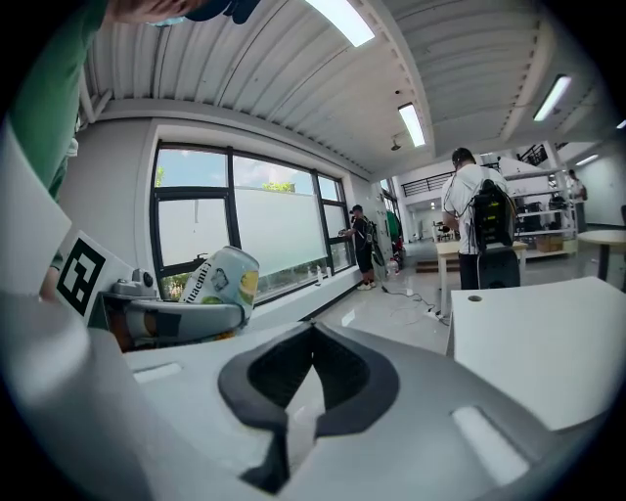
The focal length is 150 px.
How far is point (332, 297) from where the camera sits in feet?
7.874

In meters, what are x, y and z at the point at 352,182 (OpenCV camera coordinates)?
(0.921, -1.626, 3.311)

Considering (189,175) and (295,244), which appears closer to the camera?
(189,175)

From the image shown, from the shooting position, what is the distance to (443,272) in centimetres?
125.1

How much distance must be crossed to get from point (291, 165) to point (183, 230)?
199.0 cm

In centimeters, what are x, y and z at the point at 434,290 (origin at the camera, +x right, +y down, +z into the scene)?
(193.8, 64.6, 194.6)

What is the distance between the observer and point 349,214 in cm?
342.9

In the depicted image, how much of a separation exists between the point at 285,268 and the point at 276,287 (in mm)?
308

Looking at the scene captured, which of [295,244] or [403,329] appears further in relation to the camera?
[295,244]

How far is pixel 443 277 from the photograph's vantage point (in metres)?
1.252

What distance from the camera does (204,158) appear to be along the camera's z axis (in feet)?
4.648

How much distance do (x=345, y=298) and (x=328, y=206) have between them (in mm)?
1870

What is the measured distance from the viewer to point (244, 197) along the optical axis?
1811 millimetres

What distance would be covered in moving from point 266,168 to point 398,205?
5.419 meters

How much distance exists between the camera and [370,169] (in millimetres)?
3698

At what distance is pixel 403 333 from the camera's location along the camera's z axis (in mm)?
1267

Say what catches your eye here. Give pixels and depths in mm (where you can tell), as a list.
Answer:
- can (224, 278): 141 mm
- thin white scrap (301, 411)

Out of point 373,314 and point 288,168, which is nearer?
point 373,314
